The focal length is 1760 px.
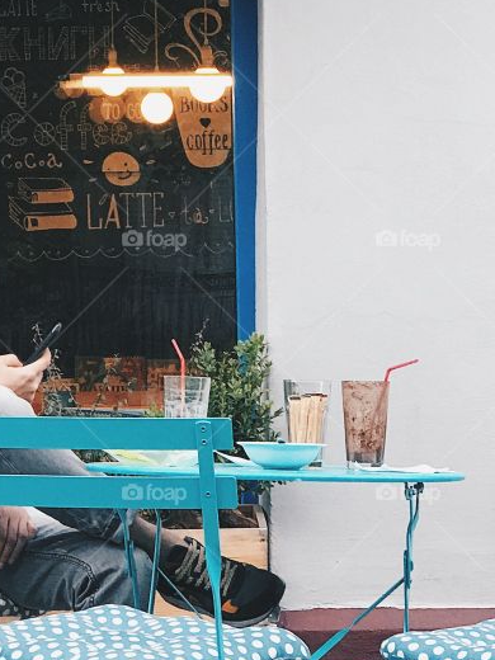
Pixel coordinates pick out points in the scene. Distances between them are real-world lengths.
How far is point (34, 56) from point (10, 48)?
0.09 m

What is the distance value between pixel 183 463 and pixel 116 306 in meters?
1.78

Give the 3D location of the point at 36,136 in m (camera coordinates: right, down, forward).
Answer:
(-0.76, -0.70, 6.32)

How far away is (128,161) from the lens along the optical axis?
245 inches

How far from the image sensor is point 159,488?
10.9ft

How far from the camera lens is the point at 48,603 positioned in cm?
433

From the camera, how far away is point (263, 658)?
11.7 feet

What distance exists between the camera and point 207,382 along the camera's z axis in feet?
15.0

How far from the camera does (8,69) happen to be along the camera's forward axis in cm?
636

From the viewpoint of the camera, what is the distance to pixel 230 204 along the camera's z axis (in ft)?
19.2

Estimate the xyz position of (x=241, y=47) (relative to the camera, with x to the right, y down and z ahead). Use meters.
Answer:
(-0.02, -0.93, 5.77)

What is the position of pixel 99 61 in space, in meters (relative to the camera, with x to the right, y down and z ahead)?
(-0.53, -0.97, 6.32)

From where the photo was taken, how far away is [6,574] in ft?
14.4

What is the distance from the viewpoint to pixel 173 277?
601cm

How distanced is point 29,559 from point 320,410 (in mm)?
840
